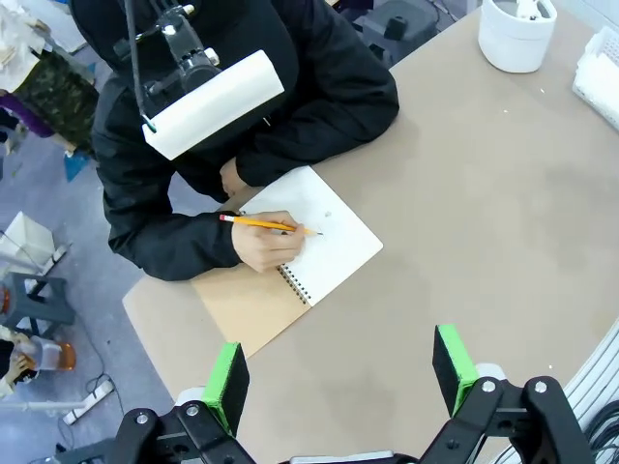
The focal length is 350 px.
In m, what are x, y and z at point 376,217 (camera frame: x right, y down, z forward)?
(0.104, -0.030, 0.525)

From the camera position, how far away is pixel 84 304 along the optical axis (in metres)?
1.67

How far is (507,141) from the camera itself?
0.51 meters

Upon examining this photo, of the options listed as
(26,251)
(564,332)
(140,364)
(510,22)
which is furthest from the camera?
(26,251)

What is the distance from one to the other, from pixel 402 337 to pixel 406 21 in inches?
52.51

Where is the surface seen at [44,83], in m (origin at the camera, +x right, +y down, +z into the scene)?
(-1.201, -0.699, 1.159)

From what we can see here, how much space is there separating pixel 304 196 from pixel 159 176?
252mm

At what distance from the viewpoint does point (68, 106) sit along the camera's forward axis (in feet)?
4.41

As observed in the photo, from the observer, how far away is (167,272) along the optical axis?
54.8 centimetres

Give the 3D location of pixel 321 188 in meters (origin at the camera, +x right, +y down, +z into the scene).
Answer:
(0.021, -0.077, 0.562)

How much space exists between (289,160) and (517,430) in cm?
52.0

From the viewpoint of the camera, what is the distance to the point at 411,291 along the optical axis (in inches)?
18.93

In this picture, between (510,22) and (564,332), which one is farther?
(510,22)

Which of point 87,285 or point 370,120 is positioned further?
point 87,285

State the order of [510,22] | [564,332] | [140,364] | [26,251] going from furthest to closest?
[26,251]
[140,364]
[510,22]
[564,332]

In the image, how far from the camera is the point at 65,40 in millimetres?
2422

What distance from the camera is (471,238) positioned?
480mm

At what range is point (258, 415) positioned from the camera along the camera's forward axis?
479 millimetres

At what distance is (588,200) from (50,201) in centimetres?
278.9

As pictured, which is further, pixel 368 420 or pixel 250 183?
pixel 250 183

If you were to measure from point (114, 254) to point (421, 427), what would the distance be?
177.7 centimetres

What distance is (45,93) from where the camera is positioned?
1196mm

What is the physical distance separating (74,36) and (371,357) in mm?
3738
